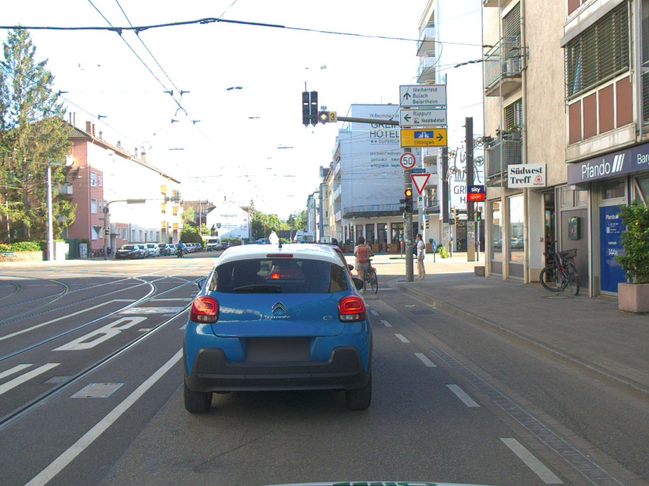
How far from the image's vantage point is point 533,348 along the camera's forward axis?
909 centimetres

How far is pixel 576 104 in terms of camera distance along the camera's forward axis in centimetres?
1417

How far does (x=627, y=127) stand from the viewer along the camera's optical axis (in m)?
11.9

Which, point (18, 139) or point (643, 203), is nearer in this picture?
point (643, 203)

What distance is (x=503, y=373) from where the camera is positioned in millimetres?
7650

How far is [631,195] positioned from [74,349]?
10.8 m

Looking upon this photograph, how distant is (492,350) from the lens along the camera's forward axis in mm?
9112

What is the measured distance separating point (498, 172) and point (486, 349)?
1168cm

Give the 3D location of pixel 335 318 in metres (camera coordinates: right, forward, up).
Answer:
(0.10, 5.62, -0.62)

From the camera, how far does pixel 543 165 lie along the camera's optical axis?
683 inches

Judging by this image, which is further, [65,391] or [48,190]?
[48,190]

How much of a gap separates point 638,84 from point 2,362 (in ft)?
36.3

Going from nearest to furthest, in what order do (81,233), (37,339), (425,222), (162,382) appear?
(162,382)
(37,339)
(425,222)
(81,233)

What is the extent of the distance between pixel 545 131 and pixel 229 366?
47.0ft

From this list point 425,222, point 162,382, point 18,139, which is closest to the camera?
point 162,382

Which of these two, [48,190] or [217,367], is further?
[48,190]

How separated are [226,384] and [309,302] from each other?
37.5 inches

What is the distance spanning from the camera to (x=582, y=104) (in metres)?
13.8

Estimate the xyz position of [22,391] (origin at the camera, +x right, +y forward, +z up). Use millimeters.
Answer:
(-3132, 6926, -1465)

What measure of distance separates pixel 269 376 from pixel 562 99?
13381 millimetres

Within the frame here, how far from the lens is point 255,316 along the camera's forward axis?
5.61 metres

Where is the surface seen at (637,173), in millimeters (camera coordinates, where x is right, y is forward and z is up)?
(6260, 12863, 1318)

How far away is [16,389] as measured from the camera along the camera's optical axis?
7.01m
